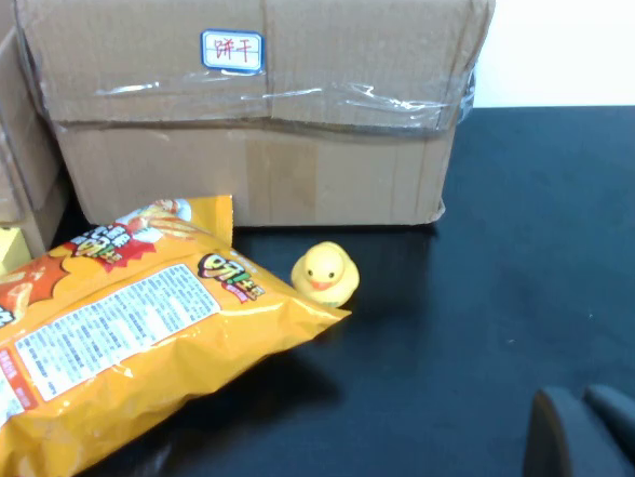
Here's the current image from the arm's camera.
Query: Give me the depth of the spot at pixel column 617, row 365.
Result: ~42.7 centimeters
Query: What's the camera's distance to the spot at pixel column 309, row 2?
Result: ~39.3 centimeters
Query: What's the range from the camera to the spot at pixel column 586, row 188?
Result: ~57.6 centimeters
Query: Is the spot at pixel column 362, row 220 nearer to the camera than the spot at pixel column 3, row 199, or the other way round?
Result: the spot at pixel column 3, row 199
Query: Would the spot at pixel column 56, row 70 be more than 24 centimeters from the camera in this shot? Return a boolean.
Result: true
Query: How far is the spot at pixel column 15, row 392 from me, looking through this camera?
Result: ~32.4 centimeters
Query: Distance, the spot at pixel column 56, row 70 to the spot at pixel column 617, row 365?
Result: ~40.5 centimeters
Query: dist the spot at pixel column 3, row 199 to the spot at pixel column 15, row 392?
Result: ~17.4 centimeters
